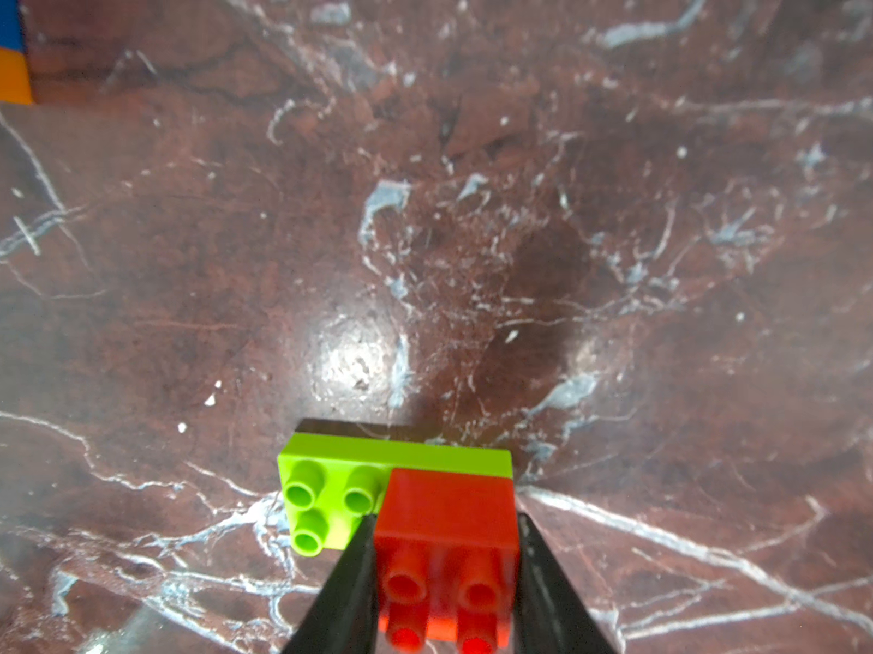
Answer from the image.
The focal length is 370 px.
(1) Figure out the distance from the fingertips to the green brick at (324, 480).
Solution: 3.6 centimeters from the fingertips.
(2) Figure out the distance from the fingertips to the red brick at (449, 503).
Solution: 1.2 centimeters from the fingertips.
